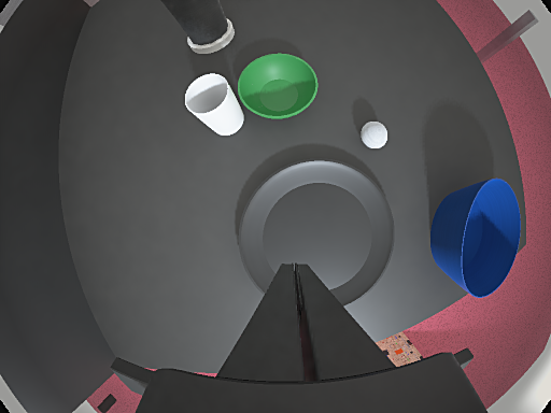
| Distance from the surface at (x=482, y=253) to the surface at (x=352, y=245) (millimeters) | 287 |
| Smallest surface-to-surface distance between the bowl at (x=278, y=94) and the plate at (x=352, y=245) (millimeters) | 61 |
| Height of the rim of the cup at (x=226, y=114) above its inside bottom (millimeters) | 83 |
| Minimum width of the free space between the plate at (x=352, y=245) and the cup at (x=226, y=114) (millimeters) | 87 |
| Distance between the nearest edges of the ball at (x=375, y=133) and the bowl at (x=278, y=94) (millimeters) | 80 |
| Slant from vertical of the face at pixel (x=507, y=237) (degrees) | 8 |
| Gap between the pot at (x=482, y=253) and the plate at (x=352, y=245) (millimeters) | 78 |
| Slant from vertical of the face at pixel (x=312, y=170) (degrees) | 66 |
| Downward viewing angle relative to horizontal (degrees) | 86 |
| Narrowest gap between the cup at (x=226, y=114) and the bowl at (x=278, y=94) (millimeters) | 5 |
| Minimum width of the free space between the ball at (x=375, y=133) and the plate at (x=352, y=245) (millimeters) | 38 |
